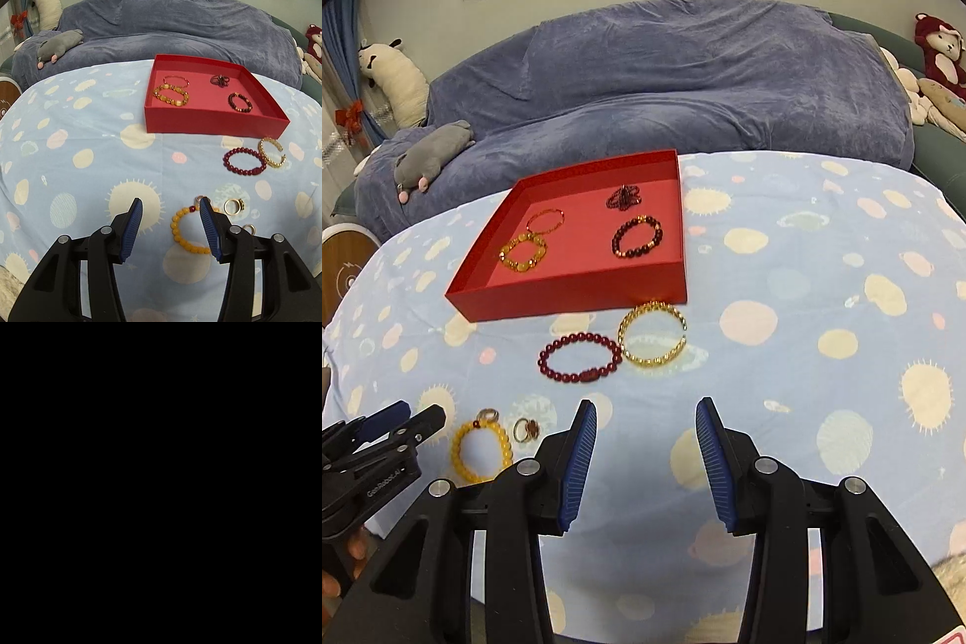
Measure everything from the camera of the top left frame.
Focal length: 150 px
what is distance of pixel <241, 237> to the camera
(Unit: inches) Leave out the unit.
2.6
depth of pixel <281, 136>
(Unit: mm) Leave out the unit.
231
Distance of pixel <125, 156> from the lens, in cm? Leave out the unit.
20.3
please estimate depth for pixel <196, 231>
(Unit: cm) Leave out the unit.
15.0
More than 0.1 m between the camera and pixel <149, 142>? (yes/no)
Yes.
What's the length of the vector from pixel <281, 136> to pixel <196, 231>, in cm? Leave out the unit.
24.9
